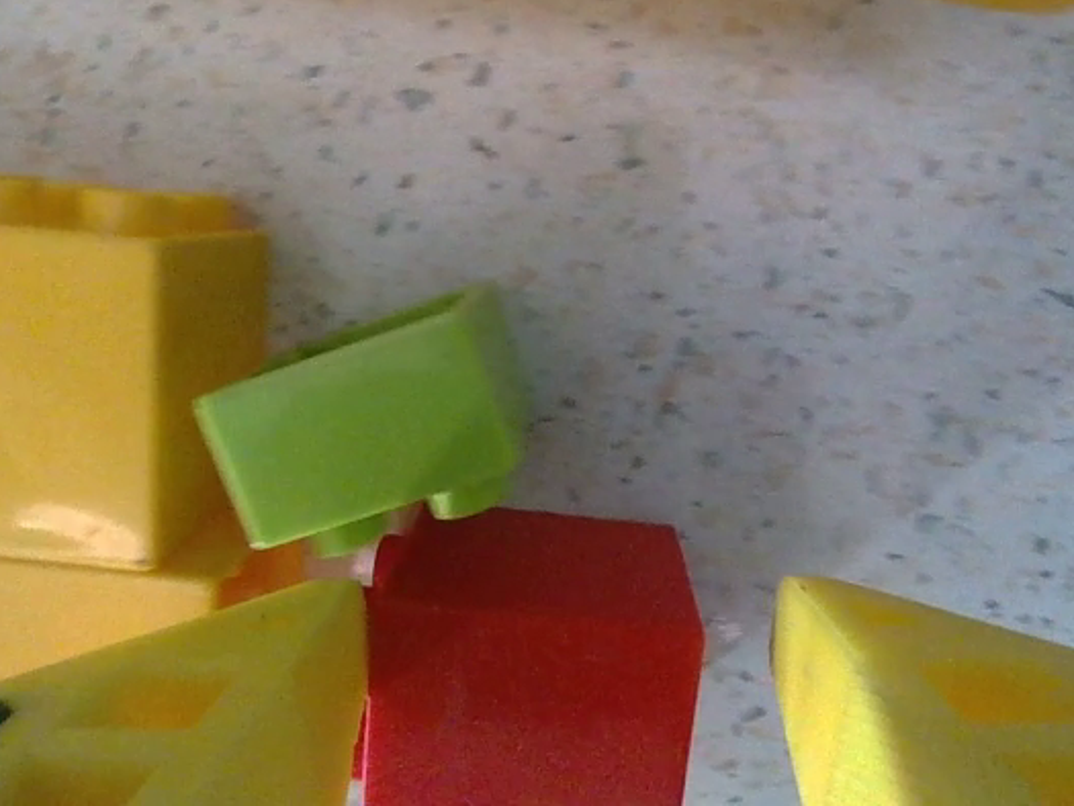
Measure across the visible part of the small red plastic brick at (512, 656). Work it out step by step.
True size ≈ 3.9 cm
Edge pixels: (369, 656), (702, 656)
Apparent size = 702 − 369 = 333 px
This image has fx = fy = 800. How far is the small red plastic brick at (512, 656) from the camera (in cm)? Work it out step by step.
Depth = focal length × true size / apparent size = 800 × 3.9 / 333 = 9.4 cm
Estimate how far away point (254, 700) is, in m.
0.064
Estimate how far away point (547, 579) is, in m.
0.101
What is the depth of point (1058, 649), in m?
0.070
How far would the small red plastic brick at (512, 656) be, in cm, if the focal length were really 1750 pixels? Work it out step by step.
Depth = focal length × true size / apparent size = 1750 × 3.9 / 333 = 20.5 cm
